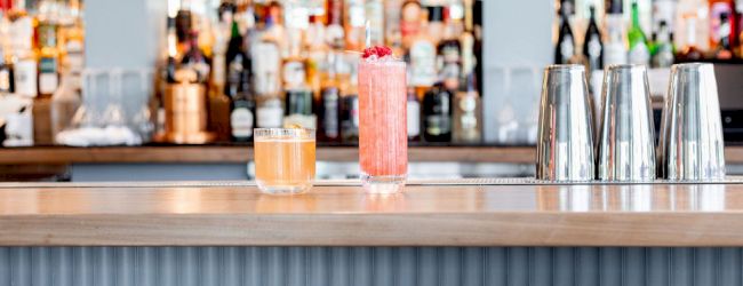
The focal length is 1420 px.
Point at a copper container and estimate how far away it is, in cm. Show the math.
Location: (186, 113)
Edges: (183, 82), (189, 143)
Size in pixels = sqrt((189 - 183)^2 + (143 - 82)^2) = 61 px
Actual size ≈ 14.7 cm
Distance from the camera = focal length * actual size / size in pixels = 1420 * 14.7 / 61 = 342.2 cm
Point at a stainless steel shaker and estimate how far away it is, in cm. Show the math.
Location: (692, 126)
Edges: (692, 180), (693, 63)
Size in pixels = sqrt((693 - 692)^2 + (180 - 63)^2) = 117 px
Actual size ≈ 17.6 cm
Distance from the camera = focal length * actual size / size in pixels = 1420 * 17.6 / 117 = 213.6 cm
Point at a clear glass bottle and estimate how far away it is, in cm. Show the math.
Location: (468, 113)
Edges: (466, 143), (470, 73)
Size in pixels = sqrt((470 - 466)^2 + (143 - 73)^2) = 70 px
Actual size ≈ 17.0 cm
Distance from the camera = focal length * actual size / size in pixels = 1420 * 17.0 / 70 = 344.9 cm
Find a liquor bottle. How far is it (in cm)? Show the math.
Location: (329, 104)
Edges: (327, 141), (330, 53)
Size in pixels = sqrt((330 - 327)^2 + (141 - 53)^2) = 88 px
Actual size ≈ 21.5 cm
Distance from the camera = focal length * actual size / size in pixels = 1420 * 21.5 / 88 = 346.9 cm
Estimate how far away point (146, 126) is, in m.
3.48
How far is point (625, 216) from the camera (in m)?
1.78
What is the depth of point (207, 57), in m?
3.62
